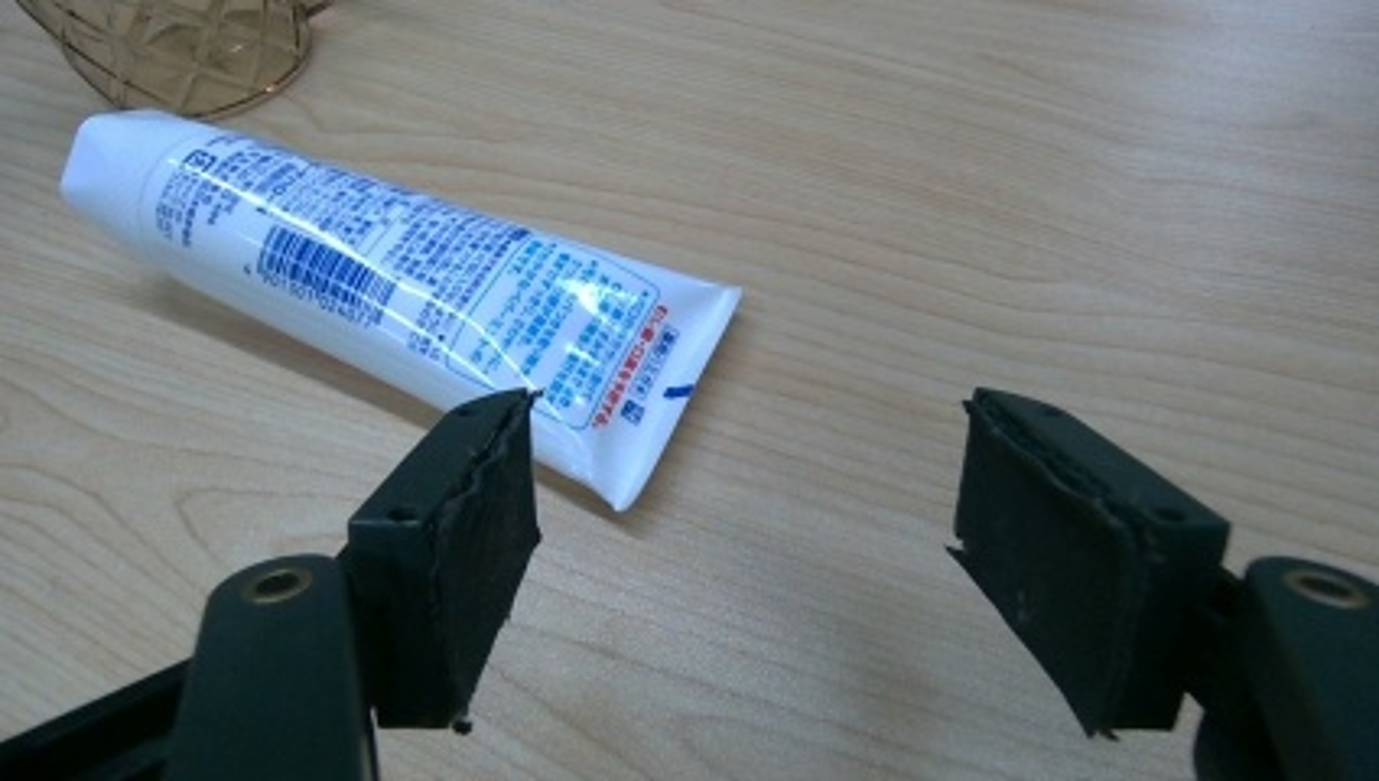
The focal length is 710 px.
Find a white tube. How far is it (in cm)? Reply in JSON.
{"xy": [466, 304], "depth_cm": 14.7}
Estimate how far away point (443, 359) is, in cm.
14.5
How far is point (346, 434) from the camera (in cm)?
16.0
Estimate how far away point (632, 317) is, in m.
0.158
